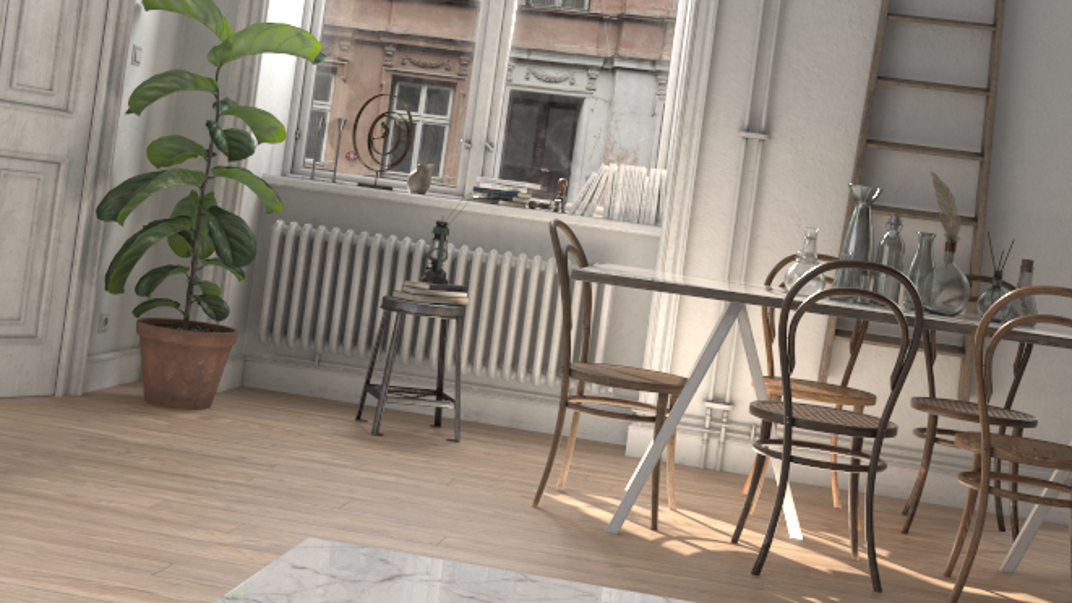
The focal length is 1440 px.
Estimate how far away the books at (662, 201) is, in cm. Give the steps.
Endpoints: (663, 169), (661, 225)
Actual span: about 24.3 cm
Span in the image = sqrt((663 - 661)^2 + (225 - 169)^2) = 56 px
Distance from the camera = focal length * actual span / span in the image = 1440 * 24.3 / 56 = 624.9 cm
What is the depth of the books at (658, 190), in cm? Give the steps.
Endpoints: (658, 168), (656, 224)
Actual span: about 24.6 cm
Span in the image = sqrt((658 - 656)^2 + (224 - 168)^2) = 56 px
Distance from the camera = focal length * actual span / span in the image = 1440 * 24.6 / 56 = 632.6 cm
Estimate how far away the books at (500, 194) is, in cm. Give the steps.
Endpoints: (472, 192), (530, 197)
Actual span: about 25.4 cm
Span in the image = sqrt((530 - 472)^2 + (197 - 192)^2) = 58 px
Distance from the camera = focal length * actual span / span in the image = 1440 * 25.4 / 58 = 630.6 cm
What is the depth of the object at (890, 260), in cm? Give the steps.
Endpoints: (895, 214), (884, 296)
Actual span: about 26.9 cm
Span in the image = sqrt((895 - 884)^2 + (296 - 214)^2) = 83 px
Distance from the camera = focal length * actual span / span in the image = 1440 * 26.9 / 83 = 466.7 cm
